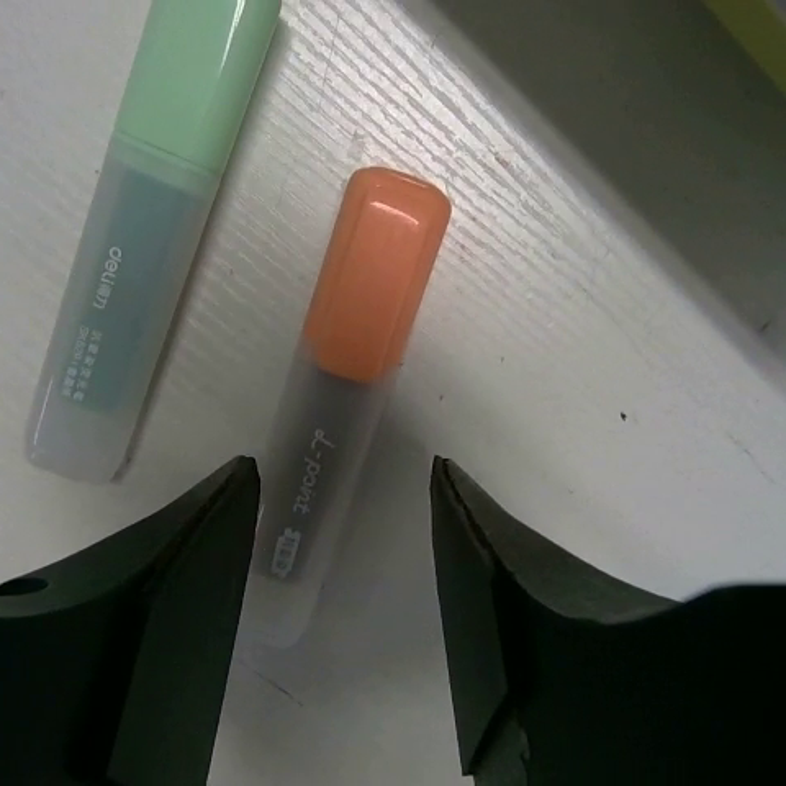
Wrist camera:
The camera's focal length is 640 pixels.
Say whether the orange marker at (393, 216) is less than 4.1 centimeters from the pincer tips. no
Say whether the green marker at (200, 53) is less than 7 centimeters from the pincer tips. no
